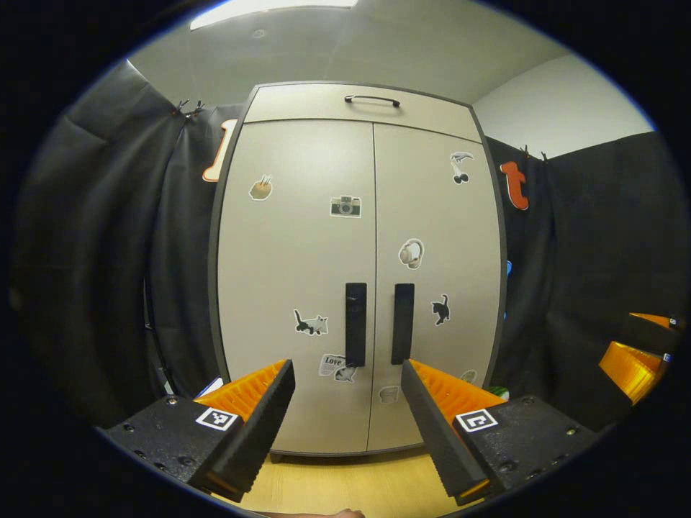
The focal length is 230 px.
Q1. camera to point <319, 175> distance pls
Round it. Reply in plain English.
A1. Its depth is about 0.34 metres.

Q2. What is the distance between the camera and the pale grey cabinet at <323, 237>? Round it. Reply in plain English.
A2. It's roughly 0.33 metres from the lens.

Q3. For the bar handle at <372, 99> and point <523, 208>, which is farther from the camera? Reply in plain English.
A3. I think point <523, 208>.

